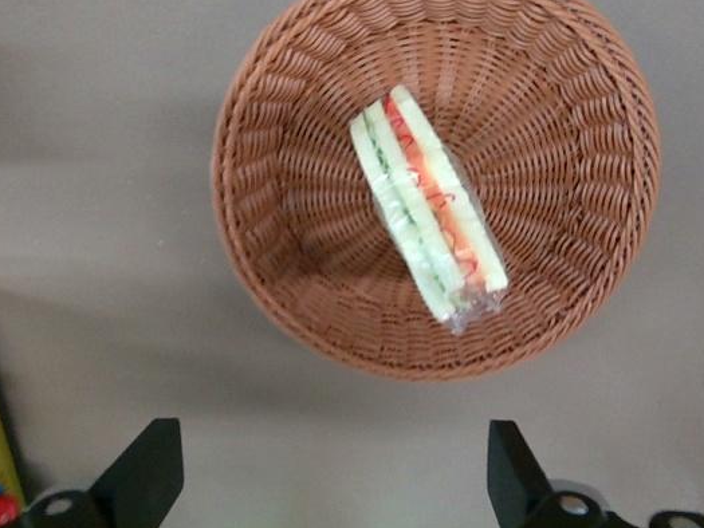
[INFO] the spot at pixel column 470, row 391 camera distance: 47.2 centimeters
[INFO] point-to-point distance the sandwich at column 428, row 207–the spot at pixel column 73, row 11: 27.8 centimeters
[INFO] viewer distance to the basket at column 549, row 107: 34.9 centimeters
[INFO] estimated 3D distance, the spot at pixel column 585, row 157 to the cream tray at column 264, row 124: Not visible
